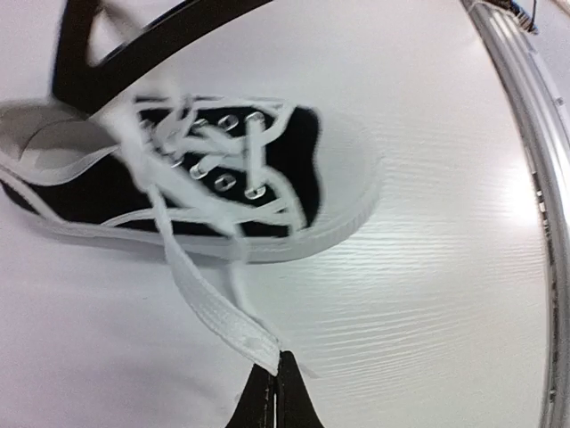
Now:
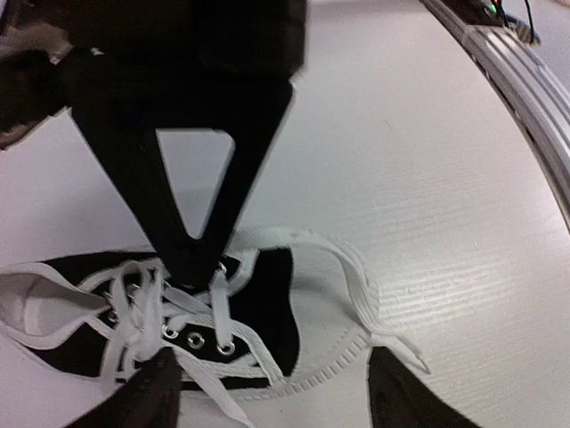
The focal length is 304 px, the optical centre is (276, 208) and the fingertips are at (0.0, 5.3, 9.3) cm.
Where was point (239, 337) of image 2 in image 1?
[269, 183]
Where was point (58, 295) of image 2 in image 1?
[63, 146]
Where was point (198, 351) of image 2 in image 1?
[223, 194]
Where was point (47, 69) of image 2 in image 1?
out of view
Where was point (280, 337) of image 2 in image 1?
[307, 187]
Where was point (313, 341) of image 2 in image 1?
[337, 195]
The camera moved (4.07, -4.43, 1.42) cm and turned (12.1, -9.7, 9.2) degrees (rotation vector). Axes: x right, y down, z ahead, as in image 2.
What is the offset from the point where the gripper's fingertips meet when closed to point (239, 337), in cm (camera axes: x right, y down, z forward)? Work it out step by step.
In image 1: (269, 183)
Lens distortion: too large to triangulate
Depth: about 13.8 cm
Right of the camera: about -1.8 cm
Down from the camera: about 6.3 cm
Offset = (right, down, depth) - fingertips = (-1.8, 6.3, 13.8) - (0.0, 5.3, 9.3) = (-1.8, 1.0, 4.5) cm
Between the fingers? no
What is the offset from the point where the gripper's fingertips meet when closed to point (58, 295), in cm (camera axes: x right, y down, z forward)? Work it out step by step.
In image 1: (63, 146)
Lens distortion: too large to triangulate
Depth: about 16.7 cm
Right of the camera: about -15.1 cm
Down from the camera: about 6.0 cm
Offset = (right, down, depth) - fingertips = (-15.1, 6.0, 16.7) - (0.0, 5.3, 9.3) = (-15.1, 0.7, 7.4) cm
Between the fingers? no
